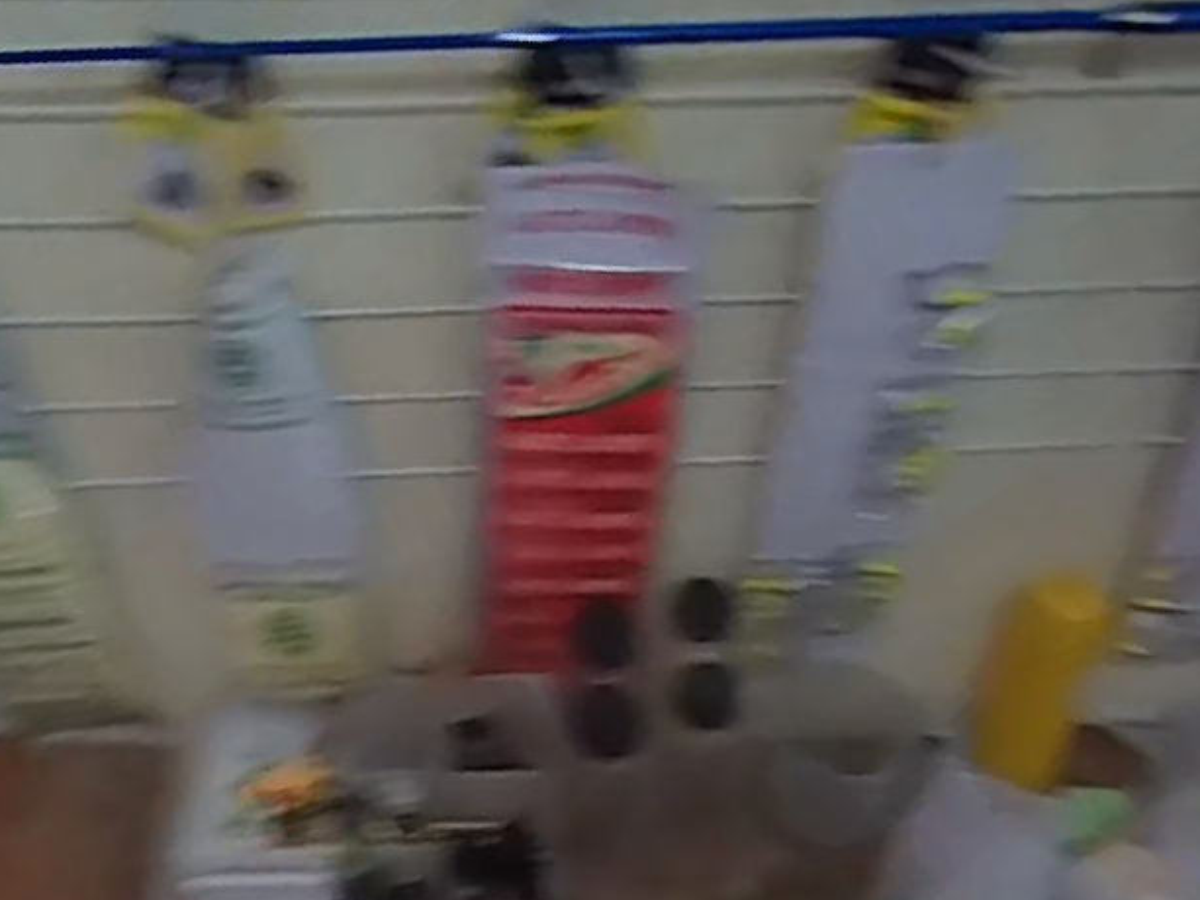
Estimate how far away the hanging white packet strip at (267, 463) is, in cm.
72.7
